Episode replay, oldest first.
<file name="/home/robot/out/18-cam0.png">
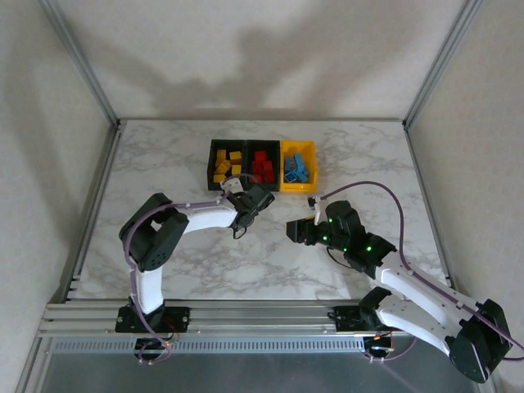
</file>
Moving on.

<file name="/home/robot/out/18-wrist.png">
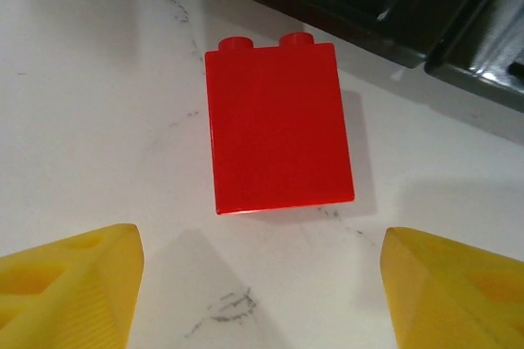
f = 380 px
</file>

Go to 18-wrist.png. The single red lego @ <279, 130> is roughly 1.2 inches across.
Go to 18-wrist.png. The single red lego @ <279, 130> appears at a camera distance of 3.4 inches.
